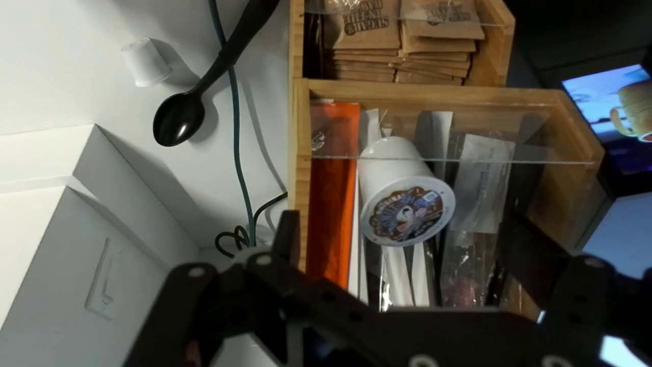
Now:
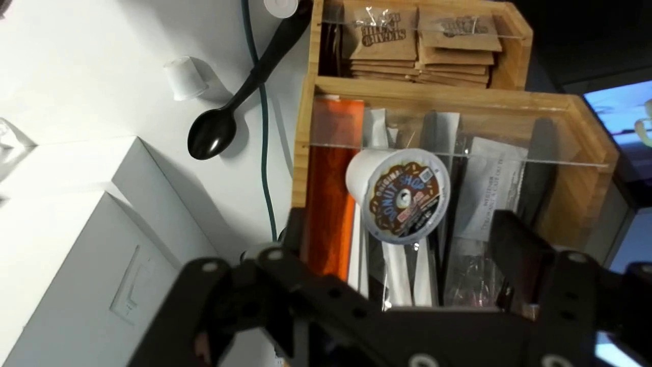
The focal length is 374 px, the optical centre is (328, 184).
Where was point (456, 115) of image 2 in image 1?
[449, 114]
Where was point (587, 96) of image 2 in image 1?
[564, 83]
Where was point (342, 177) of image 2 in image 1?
[340, 181]
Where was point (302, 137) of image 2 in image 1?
[304, 151]
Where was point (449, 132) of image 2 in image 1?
[443, 132]
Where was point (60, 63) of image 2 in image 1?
out of view
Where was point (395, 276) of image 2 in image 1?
[394, 274]
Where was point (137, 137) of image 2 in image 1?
[95, 125]
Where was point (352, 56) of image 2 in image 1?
[335, 45]
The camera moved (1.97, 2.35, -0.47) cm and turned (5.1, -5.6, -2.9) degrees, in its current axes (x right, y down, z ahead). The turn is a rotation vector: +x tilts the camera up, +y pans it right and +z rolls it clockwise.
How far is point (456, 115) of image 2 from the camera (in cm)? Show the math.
Same point in image 1: (449, 114)
Lens distortion: small
Without the rotation = (449, 114) rotated by (-5.1, 5.6, 2.9) degrees = (492, 153)
Disparity in y = 153 - 115 = 38 px
Pixels from centre = 153 - 184 = -31 px
Depth = (focal length * move down - pixels from centre * move ahead) / disparity = (374 * 2.35 - (-31) * (-0.47)) / 38 = (878.9 - 14.57) / 38 = 864.33 / 38 = 22.7 cm
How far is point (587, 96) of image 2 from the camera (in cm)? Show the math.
Same point in image 1: (564, 83)
Lens distortion: small
Without the rotation = (564, 83) rotated by (-5.1, 5.6, 2.9) degrees = (618, 126)
Disparity in x = 618 - 587 = 31 px
Pixels from centre = 618 - 328 = 290 px
Depth = (focal length * move right - pixels from centre * move ahead) / disparity = (374 * 1.97 - 290 * (-0.47)) / 31 = (736.78 - (-136.3)) / 31 = 873.08 / 31 = 28.2 cm
